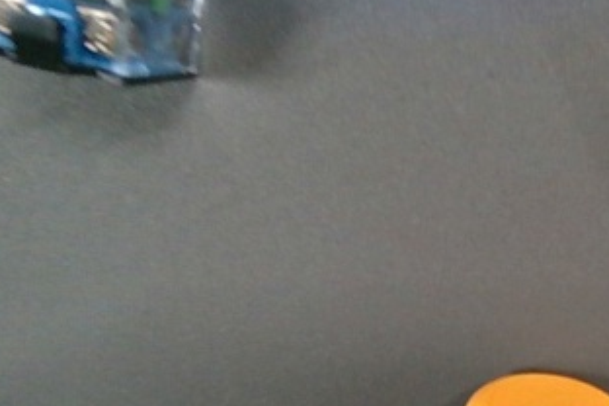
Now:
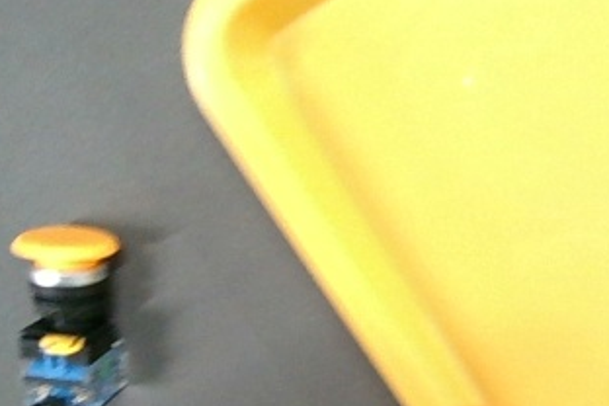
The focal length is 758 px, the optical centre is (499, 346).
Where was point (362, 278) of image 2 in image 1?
out of view
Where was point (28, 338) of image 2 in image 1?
out of view
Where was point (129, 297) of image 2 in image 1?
out of view
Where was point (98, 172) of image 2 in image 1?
out of view
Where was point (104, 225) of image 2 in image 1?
out of view
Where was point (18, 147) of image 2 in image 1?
out of view
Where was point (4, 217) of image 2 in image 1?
out of view
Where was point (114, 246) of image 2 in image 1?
out of view
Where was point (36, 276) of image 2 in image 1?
out of view
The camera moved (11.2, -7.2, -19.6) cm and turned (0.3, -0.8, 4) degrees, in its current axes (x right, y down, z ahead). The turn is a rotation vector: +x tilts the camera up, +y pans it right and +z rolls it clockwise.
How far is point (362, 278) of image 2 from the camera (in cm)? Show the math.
Match in image 1: out of view, so can't triangulate
Depth by eye ≈ 31.7 cm
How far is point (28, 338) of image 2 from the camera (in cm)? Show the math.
Match in image 1: out of view, so can't triangulate
Depth by eye ≈ 31.8 cm
